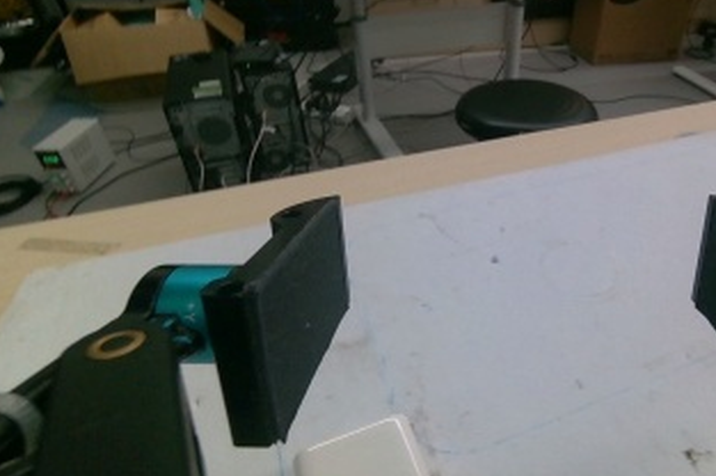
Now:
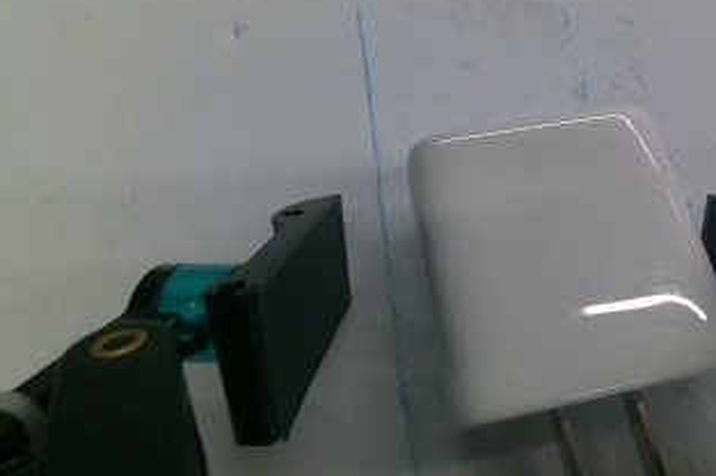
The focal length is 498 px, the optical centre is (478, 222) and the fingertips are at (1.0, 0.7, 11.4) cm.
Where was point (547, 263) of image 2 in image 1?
out of view
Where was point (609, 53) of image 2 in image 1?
[406, 374]
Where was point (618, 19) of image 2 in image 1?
[411, 353]
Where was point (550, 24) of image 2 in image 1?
[374, 363]
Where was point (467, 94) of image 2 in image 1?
[329, 415]
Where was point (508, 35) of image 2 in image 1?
[351, 375]
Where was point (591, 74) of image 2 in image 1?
[396, 388]
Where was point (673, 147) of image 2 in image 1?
[439, 422]
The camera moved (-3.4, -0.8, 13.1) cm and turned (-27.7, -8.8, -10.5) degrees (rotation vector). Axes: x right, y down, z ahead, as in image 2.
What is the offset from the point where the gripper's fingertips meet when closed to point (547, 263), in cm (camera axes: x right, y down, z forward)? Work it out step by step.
Match in image 1: out of view, so can't triangulate
Depth ≈ 7.9 cm
Right of the camera = (x - centre x) · depth / focal length = (547 - 478) · 7.9 / 498 = 1.1 cm
Down from the camera = (y - centre y) · depth / focal length = (263 - 222) · 7.9 / 498 = 0.7 cm
Offset = (right, down, depth) - fingertips = (1.1, 0.7, 7.9) - (1.0, 0.7, 11.4) = (0.1, 0.0, -3.5) cm
Between the fingers? maybe
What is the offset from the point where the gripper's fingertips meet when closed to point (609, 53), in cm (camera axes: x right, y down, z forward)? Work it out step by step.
Match in image 1: (406, 374)
Lens distortion: small
Corrected for the turn = (406, 374) rotated by (27.7, 8.8, 10.5) degrees = (481, 120)
Parallax in x = 481 - 609 = -128 px
Pixels from centre = 481 - 478 = 3 px
Depth = (focal length · move right - pixels from centre · move ahead) / parallax = (498 · (-3.4) - 3 · 13.1) / (-128) = (-1693.2 - 39.3) / (-128) = -1732.5 / (-128) = 13.5 cm
Right of the camera = (x - centre x) · depth / focal length = (609 - 478) · 13.5 / 498 = 3.6 cm
Down from the camera = (y - centre y) · depth / focal length = (53 - 222) · 13.5 / 498 = -4.6 cm
Offset = (right, down, depth) - fingertips = (3.6, -4.6, 13.5) - (1.0, 0.7, 11.4) = (2.6, -5.3, 2.1) cm
Between the fingers? no
